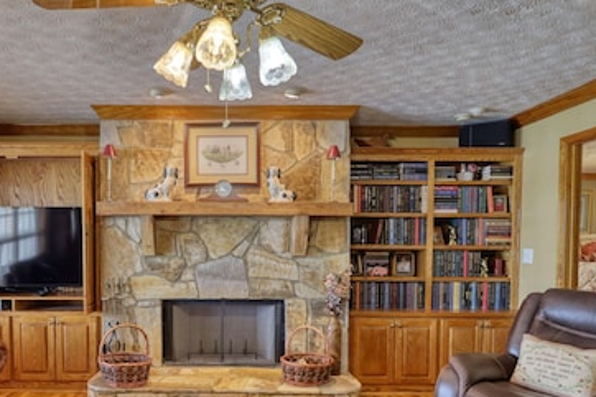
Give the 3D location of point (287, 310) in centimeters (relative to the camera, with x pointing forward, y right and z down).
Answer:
(419, -10, 97)

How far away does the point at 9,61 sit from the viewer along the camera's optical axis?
115 inches

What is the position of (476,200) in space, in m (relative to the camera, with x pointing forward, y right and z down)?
(4.82, 1.57, 0.05)

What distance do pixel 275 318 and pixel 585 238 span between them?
19.4ft

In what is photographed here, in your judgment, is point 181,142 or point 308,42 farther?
point 181,142

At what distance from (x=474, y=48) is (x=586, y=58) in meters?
0.75

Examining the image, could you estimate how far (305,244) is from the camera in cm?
417

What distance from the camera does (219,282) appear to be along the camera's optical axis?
13.5ft

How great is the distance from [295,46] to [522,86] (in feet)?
5.95

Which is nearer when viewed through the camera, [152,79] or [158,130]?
[152,79]

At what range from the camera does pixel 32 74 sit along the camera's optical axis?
3.18 meters

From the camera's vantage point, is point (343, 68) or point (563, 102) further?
point (563, 102)

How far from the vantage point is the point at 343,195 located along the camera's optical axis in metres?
4.37

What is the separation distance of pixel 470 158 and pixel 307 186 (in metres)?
1.52

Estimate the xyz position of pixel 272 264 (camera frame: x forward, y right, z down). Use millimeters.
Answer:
(4212, -232, 574)

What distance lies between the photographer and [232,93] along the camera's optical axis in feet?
6.60

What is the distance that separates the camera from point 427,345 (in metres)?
4.47

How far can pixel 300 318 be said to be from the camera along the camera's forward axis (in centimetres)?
419

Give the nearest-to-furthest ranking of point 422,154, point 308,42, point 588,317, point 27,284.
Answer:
point 308,42
point 588,317
point 27,284
point 422,154

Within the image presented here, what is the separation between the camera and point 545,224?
14.6 feet

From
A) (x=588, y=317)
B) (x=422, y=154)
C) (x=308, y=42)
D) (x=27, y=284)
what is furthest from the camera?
(x=422, y=154)

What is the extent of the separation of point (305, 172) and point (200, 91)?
114cm

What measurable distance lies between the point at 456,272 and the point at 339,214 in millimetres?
1372
